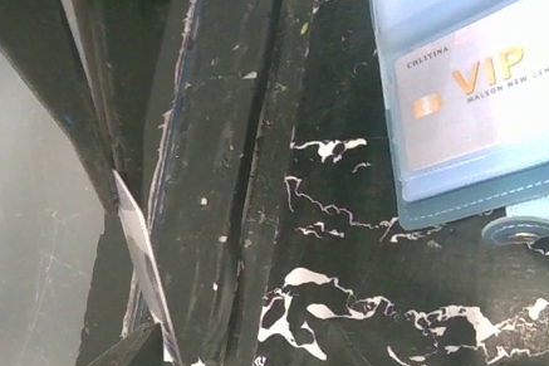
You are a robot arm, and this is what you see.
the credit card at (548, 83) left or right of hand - right
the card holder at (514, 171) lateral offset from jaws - right 9.9 centimeters
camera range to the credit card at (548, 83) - 19.5 centimeters
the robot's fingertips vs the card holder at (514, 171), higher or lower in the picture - lower
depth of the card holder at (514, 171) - 19.8 centimeters
